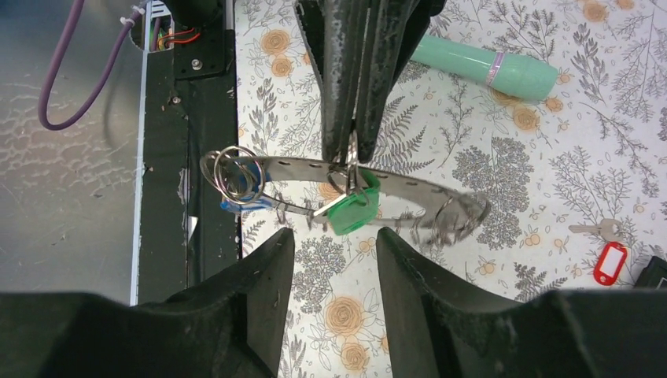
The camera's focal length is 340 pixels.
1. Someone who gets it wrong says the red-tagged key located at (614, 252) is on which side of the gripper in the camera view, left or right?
left
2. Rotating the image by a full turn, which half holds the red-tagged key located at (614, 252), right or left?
right
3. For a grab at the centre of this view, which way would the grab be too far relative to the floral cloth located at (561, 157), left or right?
left
